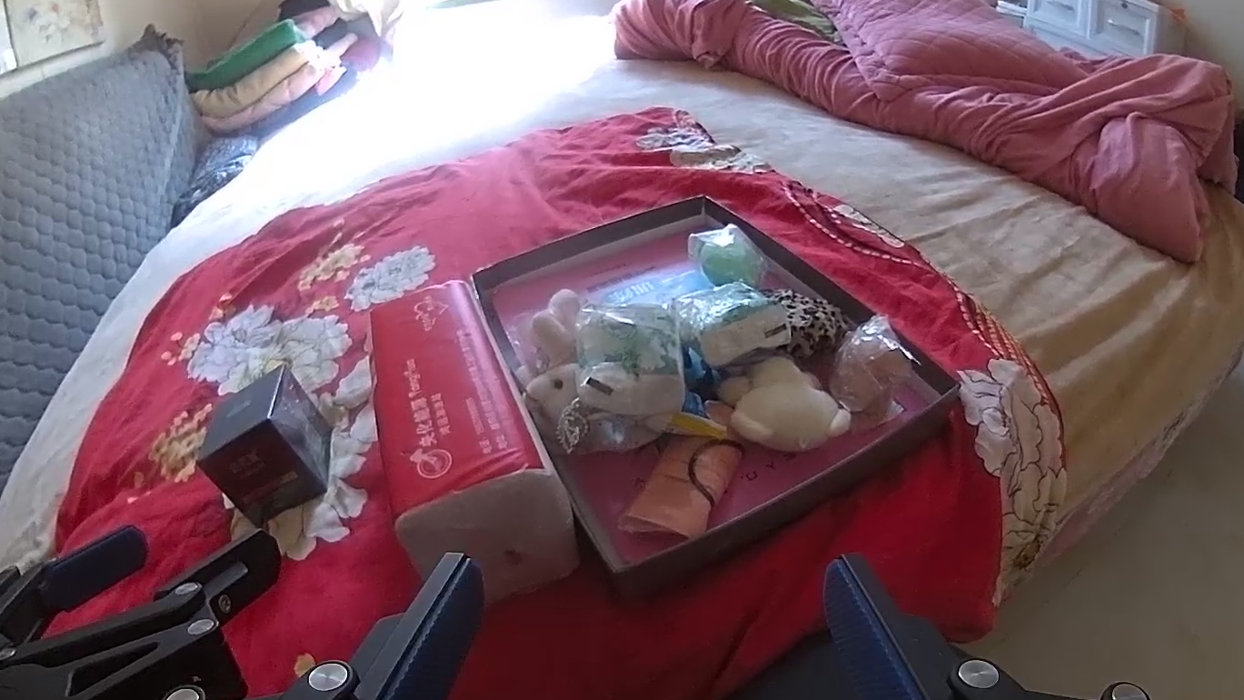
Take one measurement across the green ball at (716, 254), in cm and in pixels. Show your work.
Physical size ≈ 5.6 cm
Edge pixels: (688, 253), (765, 257)
Apparent size = √((765 − 688)² + (257 − 253)²) = 77 px
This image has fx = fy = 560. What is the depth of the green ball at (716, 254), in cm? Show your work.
Depth = focal length × physical size / apparent size = 560 × 5.6 / 77 = 40.7 cm
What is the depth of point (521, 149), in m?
0.704
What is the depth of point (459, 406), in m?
0.254
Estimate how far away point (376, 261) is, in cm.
55.9
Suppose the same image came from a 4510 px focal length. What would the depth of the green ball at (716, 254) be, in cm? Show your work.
Depth = focal length × physical size / apparent size = 4510 × 5.6 / 77 = 328.0 cm
